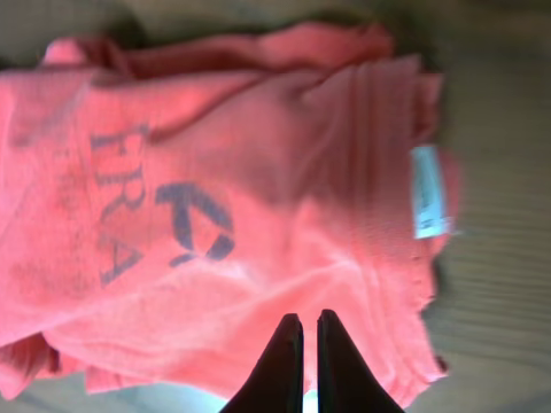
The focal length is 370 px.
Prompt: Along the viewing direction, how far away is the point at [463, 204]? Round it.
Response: 19 cm

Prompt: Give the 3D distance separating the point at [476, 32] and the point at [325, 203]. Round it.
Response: 13 cm

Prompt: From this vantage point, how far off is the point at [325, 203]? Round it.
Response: 12 cm

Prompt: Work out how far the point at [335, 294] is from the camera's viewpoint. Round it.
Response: 14 cm

